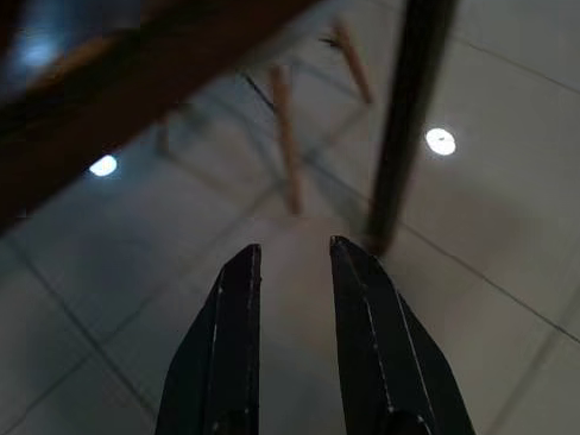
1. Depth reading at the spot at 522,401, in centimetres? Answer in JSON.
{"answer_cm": 77.8}
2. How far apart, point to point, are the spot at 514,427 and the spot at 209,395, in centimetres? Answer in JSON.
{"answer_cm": 82.1}
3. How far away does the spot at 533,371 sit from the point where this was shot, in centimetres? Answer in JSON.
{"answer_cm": 80.4}
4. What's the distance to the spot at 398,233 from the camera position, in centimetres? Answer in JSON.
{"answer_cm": 94.1}
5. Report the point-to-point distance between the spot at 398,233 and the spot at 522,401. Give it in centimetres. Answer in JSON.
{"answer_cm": 33.5}
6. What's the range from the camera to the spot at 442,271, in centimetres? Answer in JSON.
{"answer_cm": 89.1}
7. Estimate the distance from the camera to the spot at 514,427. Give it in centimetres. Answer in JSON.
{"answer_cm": 75.8}
